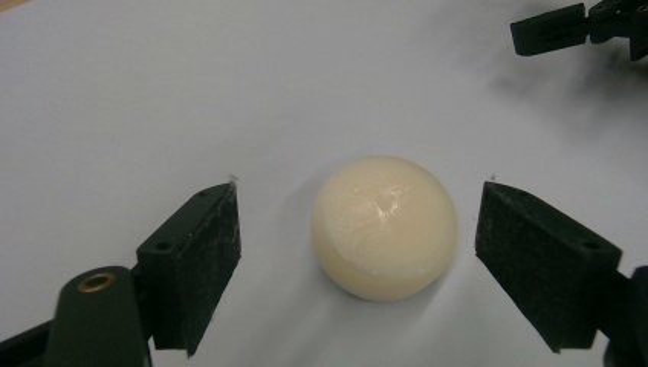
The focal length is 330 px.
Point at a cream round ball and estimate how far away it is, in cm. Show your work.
Position in the image: (384, 227)
Endpoints: (311, 228), (456, 228)
Span in pixels = 456 - 311 = 145 px
Real span: about 6.3 cm
Distance = focal length * real span / span in pixels = 330 * 6.3 / 145 = 14.3 cm
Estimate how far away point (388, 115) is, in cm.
22.4
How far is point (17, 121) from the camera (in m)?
0.21
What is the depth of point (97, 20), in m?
0.28
